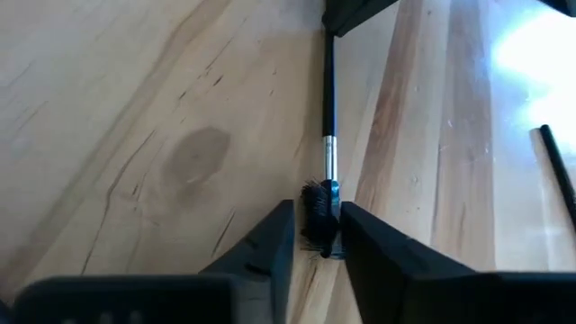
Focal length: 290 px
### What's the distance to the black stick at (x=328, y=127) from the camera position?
10.0 centimeters.

